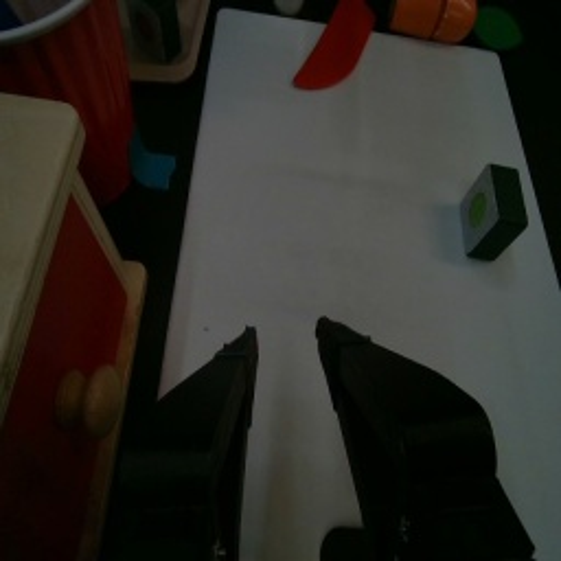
Query: In terms of distance to the camera, which is greater: the spot at pixel (202,27) or the spot at pixel (33,66)? Tell me briefly.
Result: Probably the spot at pixel (202,27).
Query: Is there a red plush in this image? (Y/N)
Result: N
Query: Point to a red knife, then give the depth in cm.
Result: (336,44), 29.5 centimetres
Query: Roughly how far is the spot at pixel (248,349) from the spot at pixel (53,73) in the actual scene? Tell me briefly.
Result: Approximately 13.3 centimetres.
